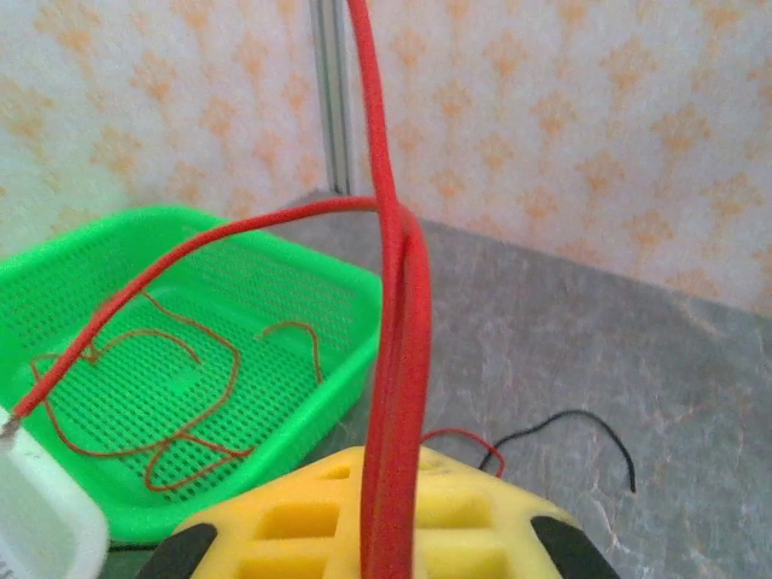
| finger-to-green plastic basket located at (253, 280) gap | 0.423m. |
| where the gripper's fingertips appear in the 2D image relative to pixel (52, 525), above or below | Above. |
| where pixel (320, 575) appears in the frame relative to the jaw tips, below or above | Below. |
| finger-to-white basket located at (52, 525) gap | 0.260m. |
